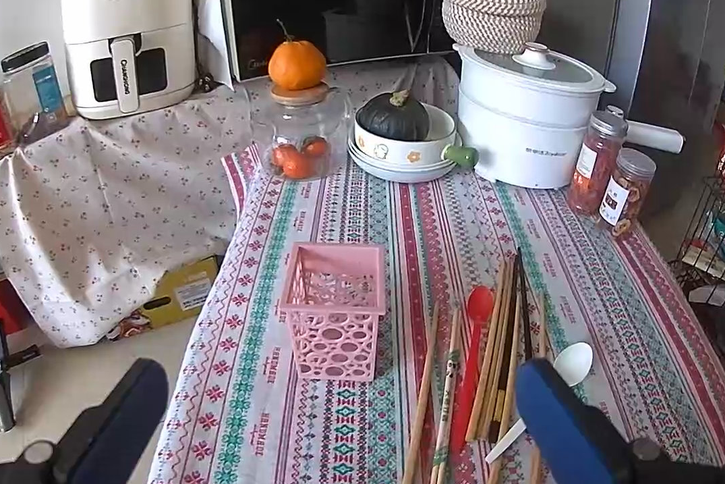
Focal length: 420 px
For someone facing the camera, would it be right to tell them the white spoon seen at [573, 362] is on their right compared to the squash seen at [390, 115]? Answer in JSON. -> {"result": "no"}
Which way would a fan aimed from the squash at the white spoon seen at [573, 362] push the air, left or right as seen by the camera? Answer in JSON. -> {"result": "right"}
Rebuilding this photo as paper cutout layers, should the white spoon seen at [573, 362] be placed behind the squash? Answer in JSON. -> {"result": "no"}
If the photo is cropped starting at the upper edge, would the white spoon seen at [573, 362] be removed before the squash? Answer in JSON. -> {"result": "no"}
